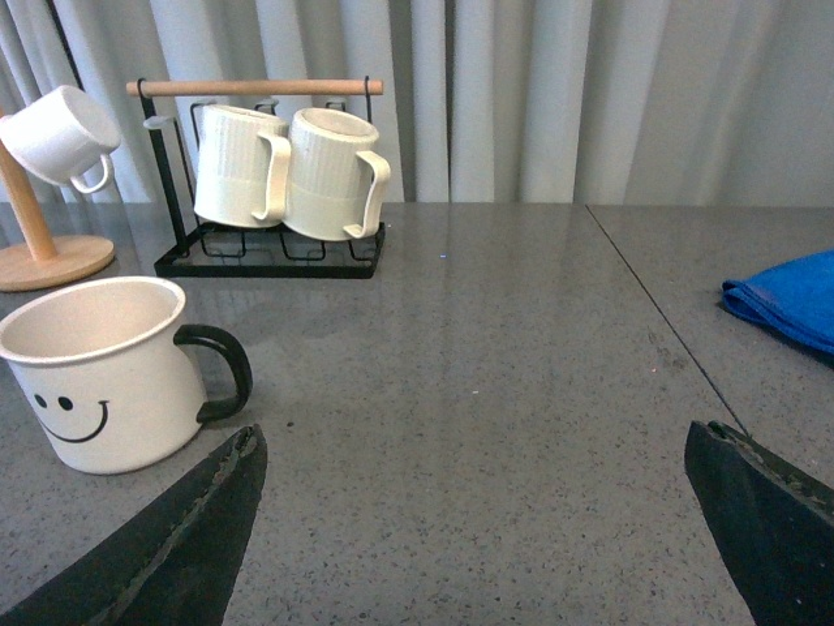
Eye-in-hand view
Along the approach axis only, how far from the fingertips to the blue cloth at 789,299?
11.3 inches or so.
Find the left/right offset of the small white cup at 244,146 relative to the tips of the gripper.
Roughly 5.9 inches left for the small white cup at 244,146.
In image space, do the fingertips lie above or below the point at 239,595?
The fingertips appear above the point at 239,595 in the photo.
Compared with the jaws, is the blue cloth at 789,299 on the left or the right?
The answer is right.
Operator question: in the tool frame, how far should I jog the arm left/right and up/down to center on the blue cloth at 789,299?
The alignment correction needed for the blue cloth at 789,299 in the gripper's frame is 11.3 inches right and 4.8 inches down.
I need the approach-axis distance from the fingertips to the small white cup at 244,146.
Looks like 14.0 inches.
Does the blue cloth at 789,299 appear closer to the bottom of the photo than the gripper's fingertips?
No.
